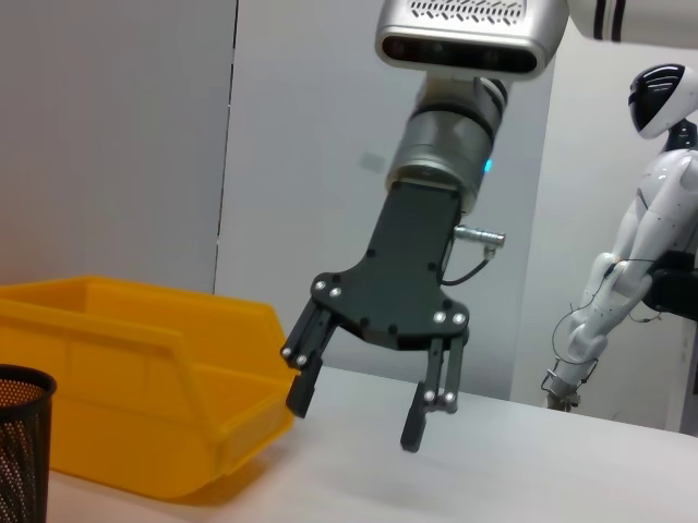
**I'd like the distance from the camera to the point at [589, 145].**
Roughly 230.1 centimeters.

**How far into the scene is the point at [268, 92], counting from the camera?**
Roughly 85.7 centimeters.

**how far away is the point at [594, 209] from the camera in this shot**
Roughly 231.5 centimeters.

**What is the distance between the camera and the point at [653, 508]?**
Roughly 51.7 centimeters.

